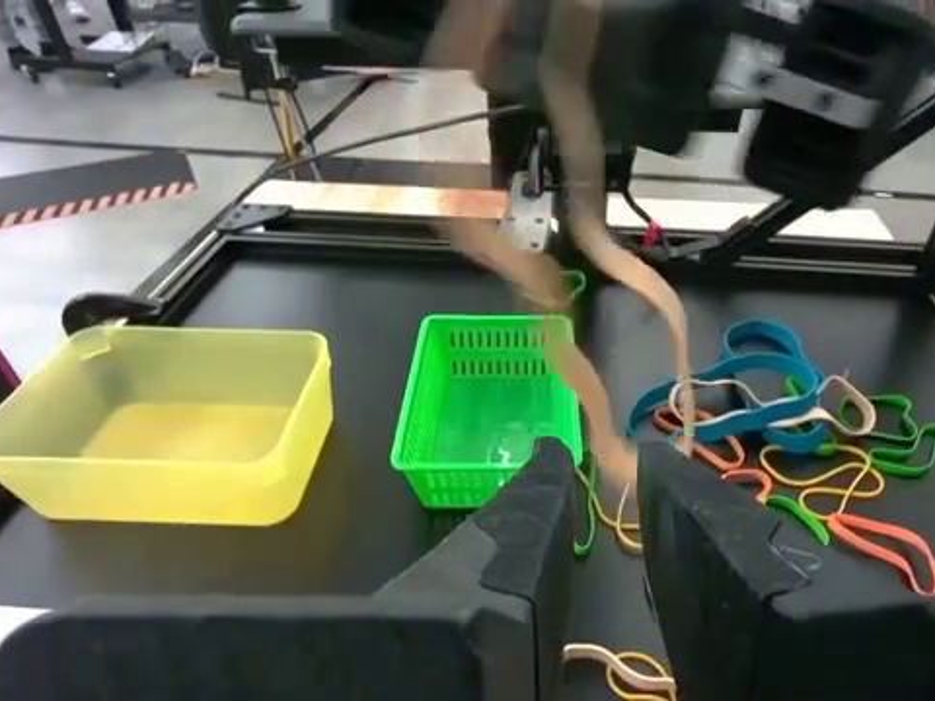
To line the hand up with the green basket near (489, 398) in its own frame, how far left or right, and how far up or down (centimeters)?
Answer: Shift 5.7 centimeters left and 14.2 centimeters down.
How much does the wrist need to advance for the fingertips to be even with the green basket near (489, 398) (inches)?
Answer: The green basket near (489, 398): 13.9 inches.
